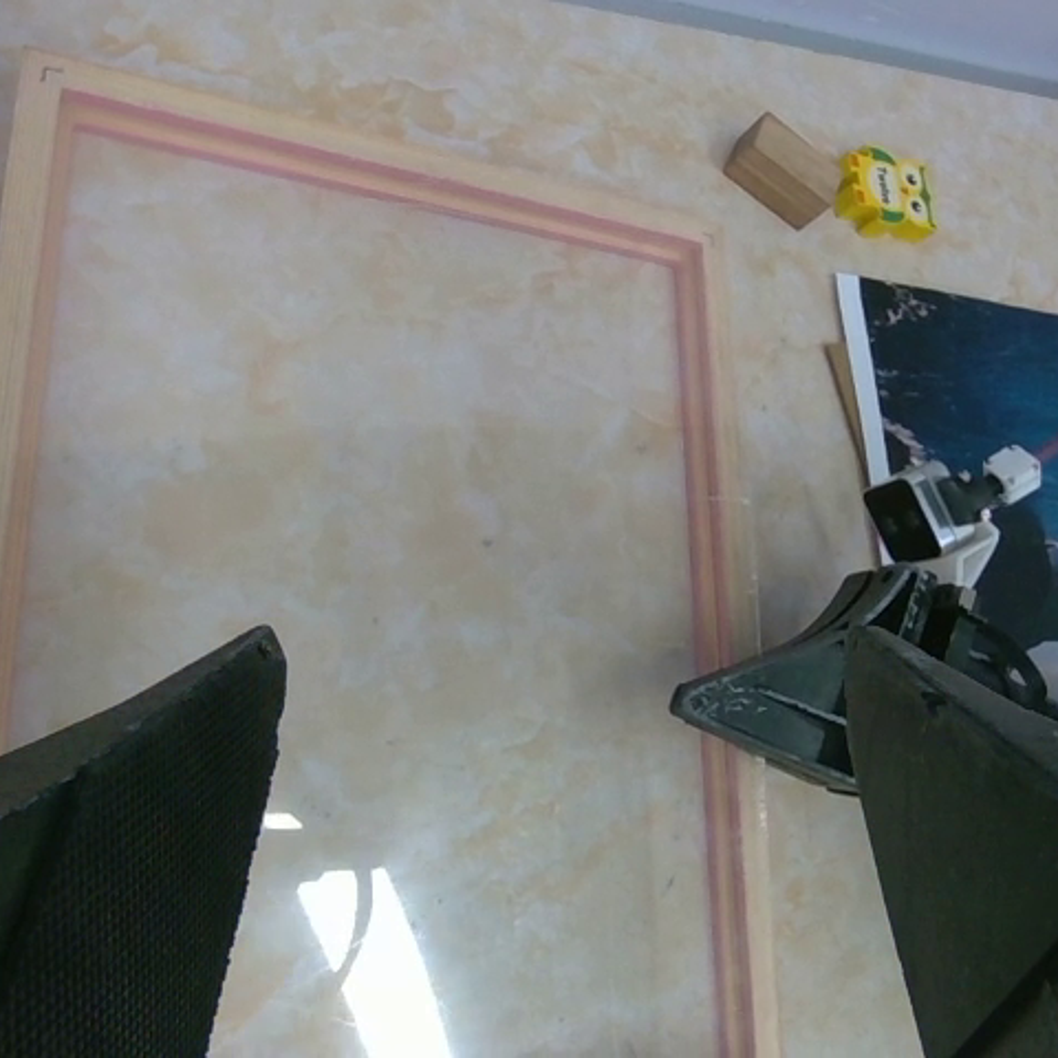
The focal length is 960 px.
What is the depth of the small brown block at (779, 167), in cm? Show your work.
Physical span: about 6.4 cm
Edges: (742, 139), (830, 205)
Span in the image = sqrt((830 - 742)^2 + (205 - 139)^2) = 110 px
Distance from the camera = focal length * physical span / span in the image = 960 * 6.4 / 110 = 55.9 cm
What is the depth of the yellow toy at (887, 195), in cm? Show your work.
Physical span: about 5.1 cm
Edges: (882, 235), (892, 158)
Span in the image = sqrt((892 - 882)^2 + (235 - 158)^2) = 78 px
Distance from the camera = focal length * physical span / span in the image = 960 * 5.1 / 78 = 62.8 cm
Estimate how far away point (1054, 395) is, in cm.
63.7
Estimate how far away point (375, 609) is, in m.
0.405
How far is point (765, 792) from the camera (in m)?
0.469
